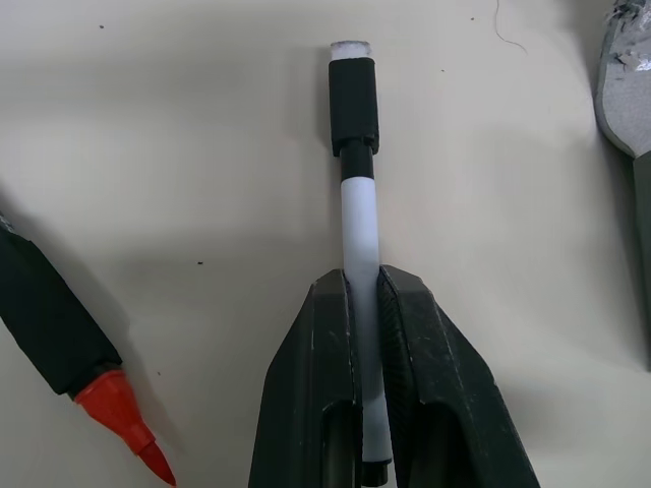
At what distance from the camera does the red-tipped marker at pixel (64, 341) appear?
9 cm.
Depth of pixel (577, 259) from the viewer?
10 cm.
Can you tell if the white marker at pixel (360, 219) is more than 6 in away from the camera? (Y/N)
N.
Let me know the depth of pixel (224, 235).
11 cm.
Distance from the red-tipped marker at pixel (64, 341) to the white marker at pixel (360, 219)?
8 cm.
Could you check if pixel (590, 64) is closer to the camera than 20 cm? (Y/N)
Y.
